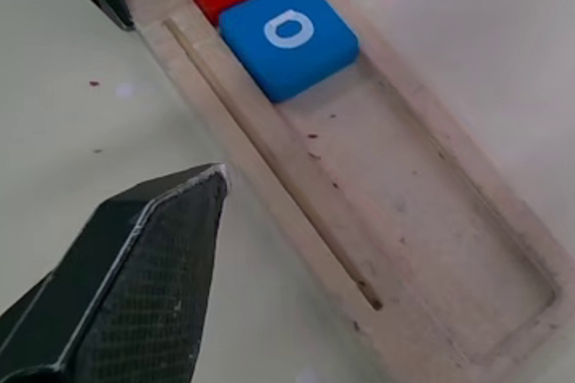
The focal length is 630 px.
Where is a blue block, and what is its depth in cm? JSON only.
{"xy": [286, 34], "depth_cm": 19.0}
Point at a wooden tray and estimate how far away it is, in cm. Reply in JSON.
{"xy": [440, 265], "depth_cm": 16.9}
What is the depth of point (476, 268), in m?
0.170
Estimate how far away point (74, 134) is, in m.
0.174
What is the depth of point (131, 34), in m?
0.190
